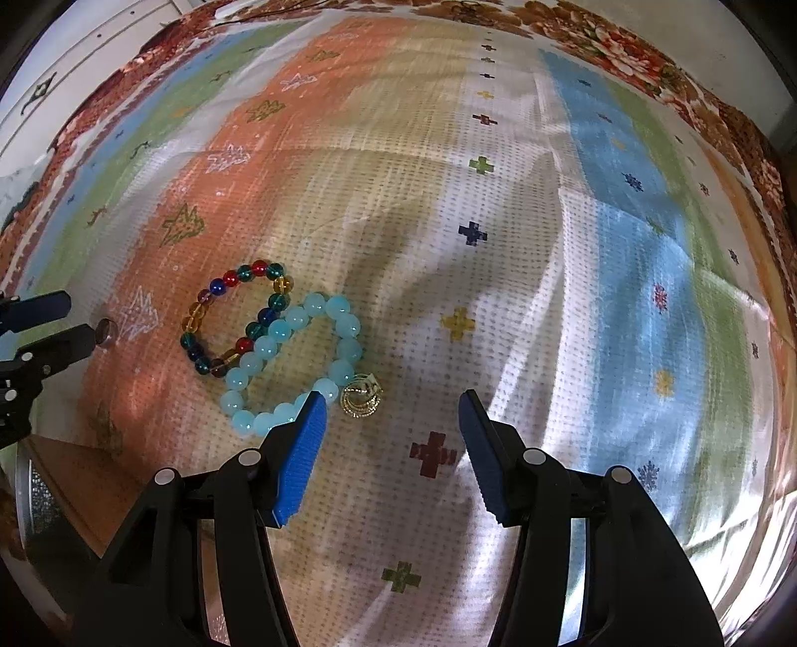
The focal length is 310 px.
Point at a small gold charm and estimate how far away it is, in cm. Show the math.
Location: (361, 396)
Edges: (346, 413), (376, 381)
Apparent size = √((376 - 346)² + (413 - 381)²) = 44 px
True size ≈ 1.9 cm
Distance = focal length · true size / apparent size = 310 · 1.9 / 44 = 13.4 cm
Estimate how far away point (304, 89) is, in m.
0.217
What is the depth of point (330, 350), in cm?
13.9
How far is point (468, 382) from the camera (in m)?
0.131
